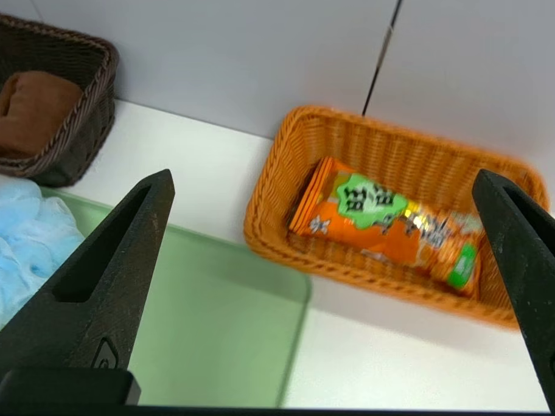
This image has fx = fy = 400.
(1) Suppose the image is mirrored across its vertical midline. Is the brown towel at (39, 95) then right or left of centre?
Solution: right
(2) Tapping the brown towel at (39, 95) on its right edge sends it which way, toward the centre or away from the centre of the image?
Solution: away from the centre
